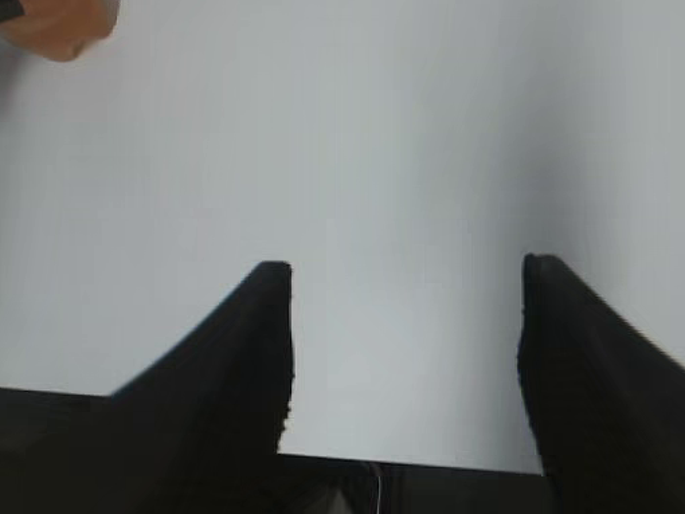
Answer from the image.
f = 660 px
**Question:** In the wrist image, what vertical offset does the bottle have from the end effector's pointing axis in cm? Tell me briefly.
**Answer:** That's 0.4 centimetres up, gripper frame.

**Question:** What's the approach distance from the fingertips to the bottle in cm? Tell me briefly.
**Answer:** Approx. 28.5 centimetres.

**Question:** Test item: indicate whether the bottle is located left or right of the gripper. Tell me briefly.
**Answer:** Going by the photo, left.

